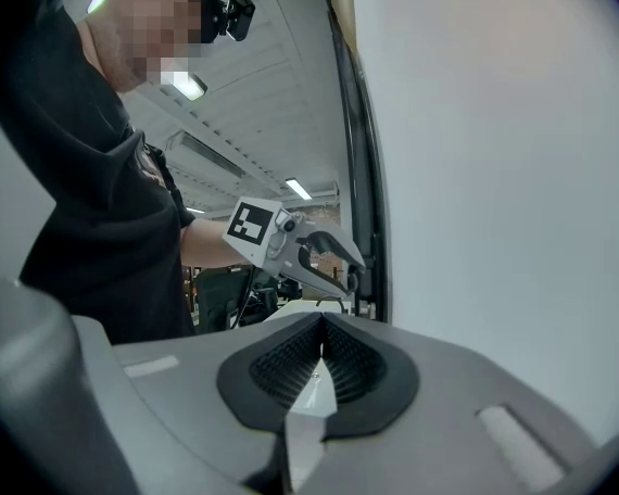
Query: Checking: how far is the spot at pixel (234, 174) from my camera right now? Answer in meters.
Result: The depth is 2.823 m.
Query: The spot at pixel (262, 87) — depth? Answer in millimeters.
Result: Its depth is about 1266 mm.
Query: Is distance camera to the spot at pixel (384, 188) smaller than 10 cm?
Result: no
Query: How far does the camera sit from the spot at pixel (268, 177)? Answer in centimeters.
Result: 358.6 cm or so.
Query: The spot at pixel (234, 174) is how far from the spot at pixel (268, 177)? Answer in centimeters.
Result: It comes to 94.1 cm.
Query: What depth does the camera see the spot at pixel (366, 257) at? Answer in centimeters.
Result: The spot at pixel (366, 257) sits about 31.7 cm away.
